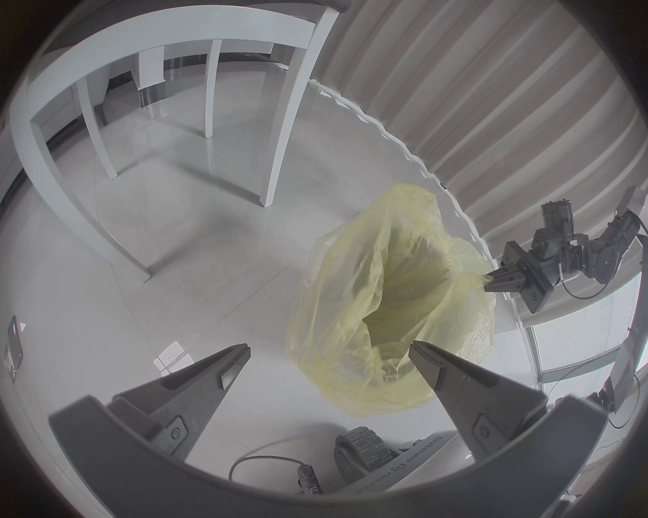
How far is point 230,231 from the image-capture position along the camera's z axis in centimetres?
37.9

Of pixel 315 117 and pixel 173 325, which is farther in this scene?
pixel 315 117

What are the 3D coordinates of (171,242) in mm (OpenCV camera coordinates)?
(-337, -37, 312)

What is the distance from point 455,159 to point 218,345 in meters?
1.463

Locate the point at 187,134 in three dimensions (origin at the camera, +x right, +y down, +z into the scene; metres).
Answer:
(-0.483, -0.445, 0.431)

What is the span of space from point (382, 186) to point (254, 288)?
2.132 feet

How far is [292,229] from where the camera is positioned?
447 millimetres

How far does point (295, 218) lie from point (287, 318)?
25.8 centimetres

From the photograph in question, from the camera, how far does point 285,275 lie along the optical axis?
1.282 feet

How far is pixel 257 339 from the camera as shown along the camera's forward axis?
1.033 feet

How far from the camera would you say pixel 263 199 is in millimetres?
420

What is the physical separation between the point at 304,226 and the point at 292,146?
37.3 cm

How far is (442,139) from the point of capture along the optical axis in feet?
2.777

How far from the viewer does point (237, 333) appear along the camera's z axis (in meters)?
0.305

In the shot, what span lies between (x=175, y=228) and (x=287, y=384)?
1.378ft

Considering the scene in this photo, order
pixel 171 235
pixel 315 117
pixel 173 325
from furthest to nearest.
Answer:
pixel 315 117 → pixel 171 235 → pixel 173 325

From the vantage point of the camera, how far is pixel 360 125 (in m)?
0.946

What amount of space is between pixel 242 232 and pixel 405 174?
91.3cm

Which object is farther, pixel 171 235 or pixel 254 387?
pixel 171 235

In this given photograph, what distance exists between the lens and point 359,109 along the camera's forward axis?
1053 millimetres

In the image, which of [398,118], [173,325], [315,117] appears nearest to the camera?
[173,325]

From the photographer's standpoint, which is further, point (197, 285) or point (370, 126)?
point (370, 126)

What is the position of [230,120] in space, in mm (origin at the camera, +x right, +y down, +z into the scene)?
(-374, -556, 530)
